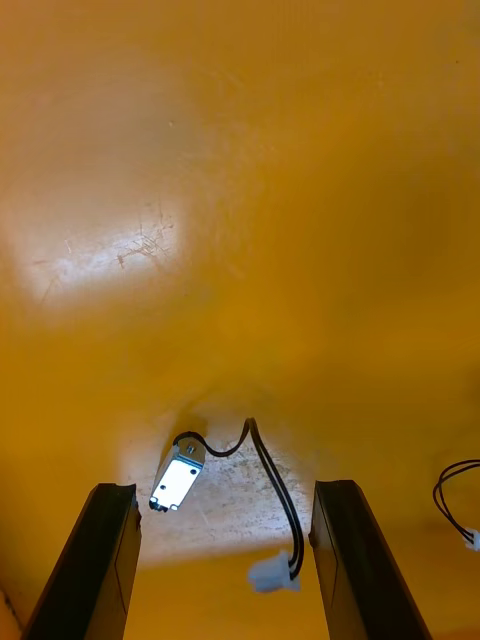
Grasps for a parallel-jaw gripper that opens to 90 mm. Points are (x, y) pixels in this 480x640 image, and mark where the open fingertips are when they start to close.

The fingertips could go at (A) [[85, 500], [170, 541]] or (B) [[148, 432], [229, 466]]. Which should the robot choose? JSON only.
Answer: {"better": "B", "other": "misses"}

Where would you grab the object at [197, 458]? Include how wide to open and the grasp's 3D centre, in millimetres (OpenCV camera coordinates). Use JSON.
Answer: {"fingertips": [[131, 447], [220, 492]], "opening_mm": 34, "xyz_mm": [-18, 55, 134]}

